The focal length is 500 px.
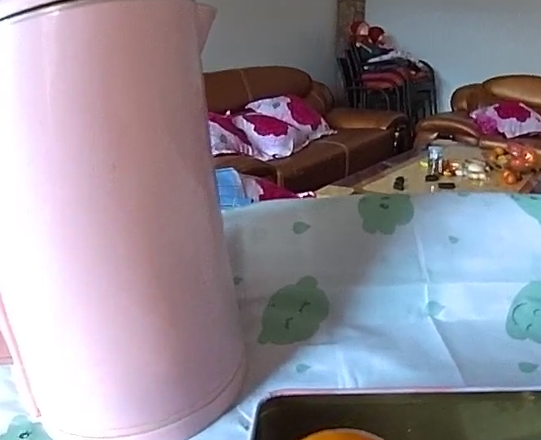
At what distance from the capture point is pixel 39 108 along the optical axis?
0.614ft

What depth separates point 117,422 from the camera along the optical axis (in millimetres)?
230

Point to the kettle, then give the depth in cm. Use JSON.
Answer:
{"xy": [92, 209], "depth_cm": 20.5}

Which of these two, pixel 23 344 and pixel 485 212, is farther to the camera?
pixel 485 212

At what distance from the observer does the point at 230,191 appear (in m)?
1.543

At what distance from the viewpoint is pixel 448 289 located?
340 millimetres

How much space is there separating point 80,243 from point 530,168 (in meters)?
2.111

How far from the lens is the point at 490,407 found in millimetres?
191

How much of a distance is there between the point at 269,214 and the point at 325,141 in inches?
105.02

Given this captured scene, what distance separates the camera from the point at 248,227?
0.385m

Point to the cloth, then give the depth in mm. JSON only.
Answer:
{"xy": [515, 306], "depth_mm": 329}

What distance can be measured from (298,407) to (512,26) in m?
4.410

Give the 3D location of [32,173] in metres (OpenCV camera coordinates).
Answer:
(-0.101, -0.024, 0.195)

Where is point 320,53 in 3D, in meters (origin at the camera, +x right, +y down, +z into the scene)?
(0.397, -1.508, 4.286)

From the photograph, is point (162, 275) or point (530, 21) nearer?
point (162, 275)

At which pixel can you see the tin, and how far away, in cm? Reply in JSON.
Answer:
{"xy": [481, 420], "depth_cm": 19.4}

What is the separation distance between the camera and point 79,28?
0.595 ft

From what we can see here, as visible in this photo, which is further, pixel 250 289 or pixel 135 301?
pixel 250 289

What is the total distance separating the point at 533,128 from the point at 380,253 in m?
3.334

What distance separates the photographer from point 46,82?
18.5 centimetres
